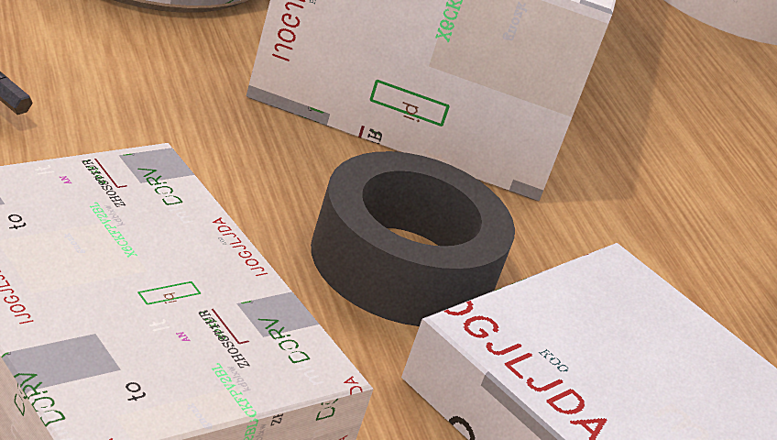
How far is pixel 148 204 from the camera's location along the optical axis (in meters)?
0.365

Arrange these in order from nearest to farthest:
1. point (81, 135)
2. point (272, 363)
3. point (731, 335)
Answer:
point (272, 363) → point (731, 335) → point (81, 135)

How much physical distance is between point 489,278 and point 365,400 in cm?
7.8

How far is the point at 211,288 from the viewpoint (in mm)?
347

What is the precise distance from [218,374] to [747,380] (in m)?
0.136

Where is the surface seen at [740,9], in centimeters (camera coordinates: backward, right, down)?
(-59.2, 13.0, -7.8)

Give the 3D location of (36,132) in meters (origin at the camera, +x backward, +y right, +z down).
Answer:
(-0.426, -0.094, -0.023)

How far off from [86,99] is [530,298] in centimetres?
14.1

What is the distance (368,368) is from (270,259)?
4.3 cm

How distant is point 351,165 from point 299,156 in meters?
0.036

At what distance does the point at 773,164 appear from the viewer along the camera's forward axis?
52.3cm

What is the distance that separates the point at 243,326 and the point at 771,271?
0.193 meters

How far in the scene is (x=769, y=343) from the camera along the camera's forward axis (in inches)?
17.24

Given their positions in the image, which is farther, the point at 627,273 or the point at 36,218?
the point at 627,273

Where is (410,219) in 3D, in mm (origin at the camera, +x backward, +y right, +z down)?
(-433, 6, 0)

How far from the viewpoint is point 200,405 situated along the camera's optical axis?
1.036 ft

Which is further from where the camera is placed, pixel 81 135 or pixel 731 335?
pixel 81 135

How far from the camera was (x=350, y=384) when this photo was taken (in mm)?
333

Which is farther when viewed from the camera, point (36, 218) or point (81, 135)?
point (81, 135)

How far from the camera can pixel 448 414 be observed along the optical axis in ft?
1.227

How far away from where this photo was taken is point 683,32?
58.7 centimetres

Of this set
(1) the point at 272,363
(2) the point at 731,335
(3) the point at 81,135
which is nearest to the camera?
(1) the point at 272,363

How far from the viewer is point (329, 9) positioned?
448 millimetres
